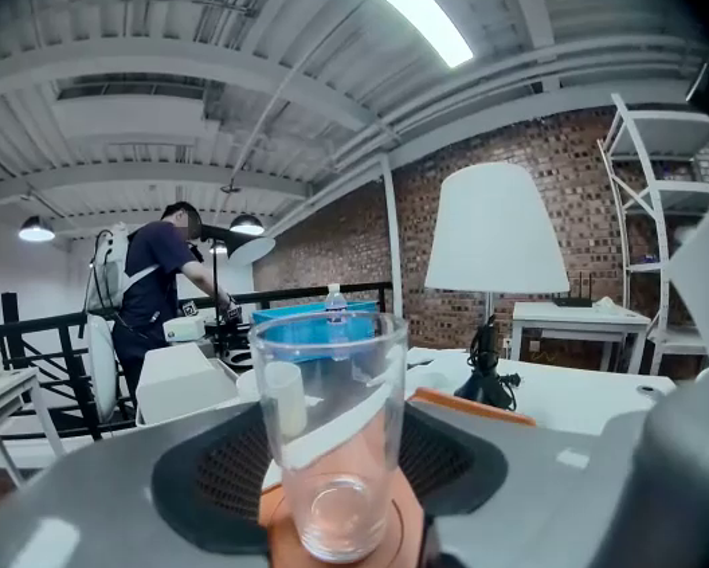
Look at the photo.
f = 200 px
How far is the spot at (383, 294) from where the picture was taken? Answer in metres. 2.44
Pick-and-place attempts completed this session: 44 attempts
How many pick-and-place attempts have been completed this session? 44 attempts
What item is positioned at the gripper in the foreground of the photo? A clear, empty drinking glass
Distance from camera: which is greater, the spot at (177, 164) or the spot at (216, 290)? spot at (177, 164)
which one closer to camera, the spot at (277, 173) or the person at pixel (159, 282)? person at pixel (159, 282)
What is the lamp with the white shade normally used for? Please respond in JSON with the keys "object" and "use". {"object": "lamp", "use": "providing light"}
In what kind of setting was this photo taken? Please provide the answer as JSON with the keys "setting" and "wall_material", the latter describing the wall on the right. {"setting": "indoor workspace", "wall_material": "brick"}
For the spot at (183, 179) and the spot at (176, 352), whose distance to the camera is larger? spot at (183, 179)
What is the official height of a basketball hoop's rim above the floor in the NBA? 10 feet (about 3.05 metres)
